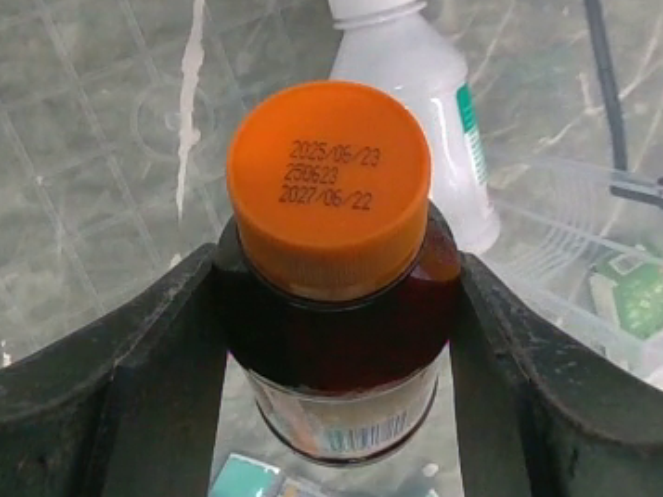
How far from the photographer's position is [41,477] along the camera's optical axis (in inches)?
2.48

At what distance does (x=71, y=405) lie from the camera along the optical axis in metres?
0.07

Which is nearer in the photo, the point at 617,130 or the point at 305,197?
the point at 305,197

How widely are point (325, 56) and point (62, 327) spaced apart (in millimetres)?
122

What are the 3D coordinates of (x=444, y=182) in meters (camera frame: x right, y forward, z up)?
(0.035, 0.224, 0.021)

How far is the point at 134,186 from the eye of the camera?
232 mm

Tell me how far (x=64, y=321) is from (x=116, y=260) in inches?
0.96

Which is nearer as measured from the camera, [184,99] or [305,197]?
[305,197]

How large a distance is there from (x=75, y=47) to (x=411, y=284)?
14.6 centimetres

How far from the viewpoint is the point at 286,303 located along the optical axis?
0.11 m

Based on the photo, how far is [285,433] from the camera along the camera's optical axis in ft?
0.49

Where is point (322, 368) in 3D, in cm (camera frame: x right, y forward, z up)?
(-0.1, 11.8, -1.9)

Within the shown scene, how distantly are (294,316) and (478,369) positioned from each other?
29 millimetres

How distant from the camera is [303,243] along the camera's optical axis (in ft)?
0.31

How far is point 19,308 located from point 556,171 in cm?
20.8

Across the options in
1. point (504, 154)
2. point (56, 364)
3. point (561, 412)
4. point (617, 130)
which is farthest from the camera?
point (504, 154)

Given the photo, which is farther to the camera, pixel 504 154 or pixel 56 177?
pixel 504 154

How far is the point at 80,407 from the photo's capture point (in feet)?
0.25

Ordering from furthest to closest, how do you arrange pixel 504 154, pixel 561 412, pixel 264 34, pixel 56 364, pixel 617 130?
pixel 504 154 → pixel 264 34 → pixel 617 130 → pixel 56 364 → pixel 561 412

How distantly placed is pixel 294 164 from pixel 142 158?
14.1 cm

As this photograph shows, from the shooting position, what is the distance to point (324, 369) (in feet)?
0.39

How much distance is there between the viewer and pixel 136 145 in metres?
0.23

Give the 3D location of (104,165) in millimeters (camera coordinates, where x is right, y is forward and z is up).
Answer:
(-69, 226, 26)
